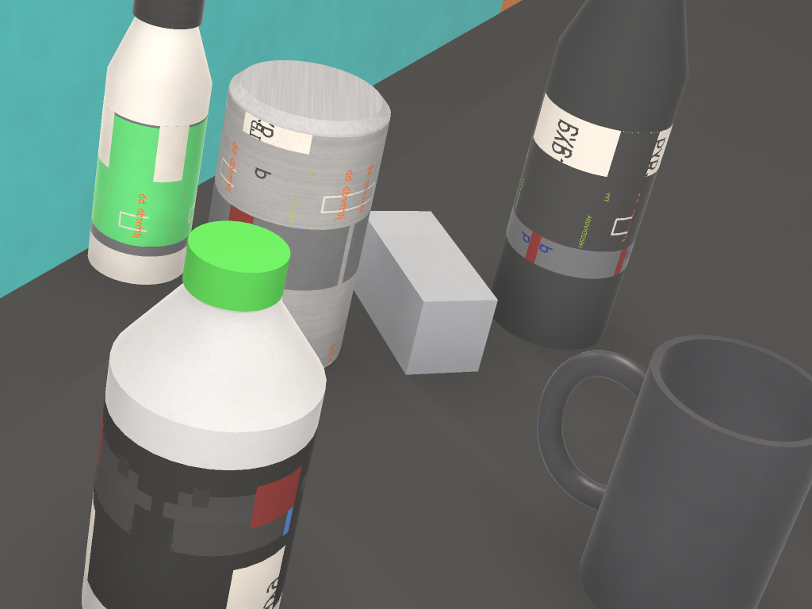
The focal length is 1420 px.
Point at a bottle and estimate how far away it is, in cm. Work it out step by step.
Location: (151, 144)
Edge pixels: (100, 134), (203, 145)
Size in the image = sqrt((203 - 100)^2 + (145 - 134)^2) = 104 px
Real size: about 4.5 cm
Depth = focal length * real size / size in the image = 1420 * 4.5 / 104 = 61.4 cm
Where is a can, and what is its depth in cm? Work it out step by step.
Location: (304, 180)
Edge pixels: (212, 192), (366, 225)
Size in the image = sqrt((366 - 212)^2 + (225 - 192)^2) = 157 px
Real size: about 6.5 cm
Depth = focal length * real size / size in the image = 1420 * 6.5 / 157 = 58.8 cm
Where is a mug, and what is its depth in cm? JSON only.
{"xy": [689, 473], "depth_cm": 47.7}
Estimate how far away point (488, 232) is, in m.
0.767
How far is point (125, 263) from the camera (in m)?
0.643
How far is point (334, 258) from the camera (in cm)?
58.0
